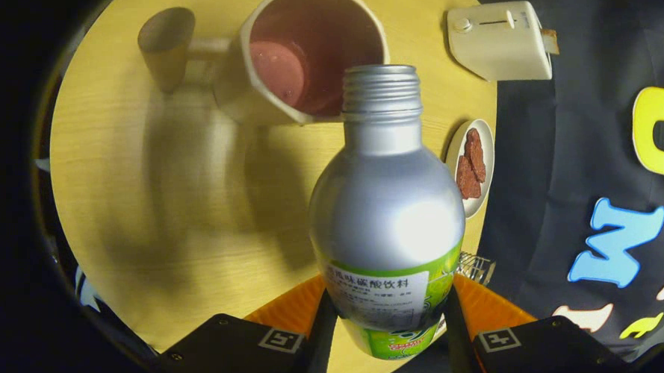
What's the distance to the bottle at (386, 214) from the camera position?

Roughly 7.4 cm from the viewpoint.

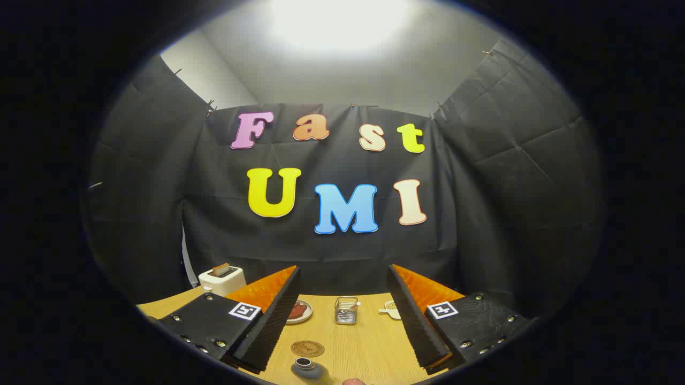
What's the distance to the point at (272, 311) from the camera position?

Roughly 7.4 cm from the viewpoint.

